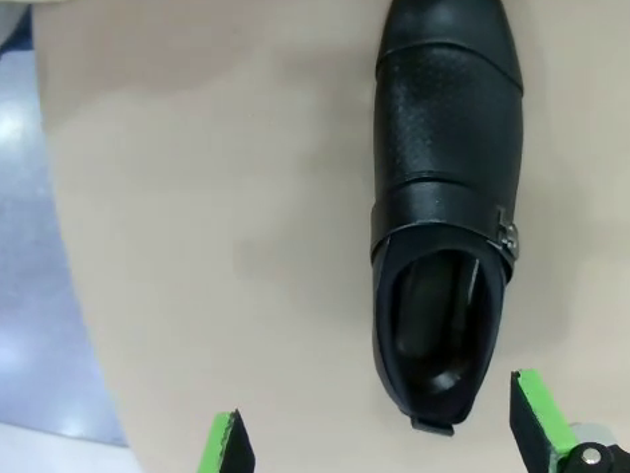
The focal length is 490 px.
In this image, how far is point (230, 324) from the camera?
1.176 ft

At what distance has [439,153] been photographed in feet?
0.756

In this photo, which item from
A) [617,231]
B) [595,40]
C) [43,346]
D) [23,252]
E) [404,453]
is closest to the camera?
[595,40]

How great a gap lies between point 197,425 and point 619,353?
1.189ft

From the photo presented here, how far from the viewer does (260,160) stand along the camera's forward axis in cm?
31.5

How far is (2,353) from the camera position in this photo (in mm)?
1700

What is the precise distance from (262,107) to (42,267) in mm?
1516

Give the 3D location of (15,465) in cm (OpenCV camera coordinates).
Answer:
(-156.6, 115.6, 197.8)

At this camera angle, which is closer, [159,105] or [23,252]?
[159,105]

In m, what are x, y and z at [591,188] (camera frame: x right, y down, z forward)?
(0.187, -0.034, 0.293)

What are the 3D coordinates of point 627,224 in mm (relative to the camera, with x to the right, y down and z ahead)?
(222, -10, 297)

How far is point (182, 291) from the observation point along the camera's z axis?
355 mm

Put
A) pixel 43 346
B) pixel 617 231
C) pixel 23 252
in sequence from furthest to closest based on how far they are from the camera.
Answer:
pixel 43 346 > pixel 23 252 > pixel 617 231

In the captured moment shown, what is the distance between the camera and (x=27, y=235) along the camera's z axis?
4.806ft

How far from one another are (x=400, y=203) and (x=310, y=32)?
0.132 m

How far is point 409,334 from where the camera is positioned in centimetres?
26.6

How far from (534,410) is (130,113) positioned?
0.305 meters

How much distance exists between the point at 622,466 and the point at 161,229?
31.8 cm

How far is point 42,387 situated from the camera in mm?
1729

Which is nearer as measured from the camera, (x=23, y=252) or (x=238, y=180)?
(x=238, y=180)

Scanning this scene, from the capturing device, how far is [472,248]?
215mm

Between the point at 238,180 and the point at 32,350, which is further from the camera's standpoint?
the point at 32,350

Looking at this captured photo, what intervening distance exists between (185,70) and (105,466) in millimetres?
2075
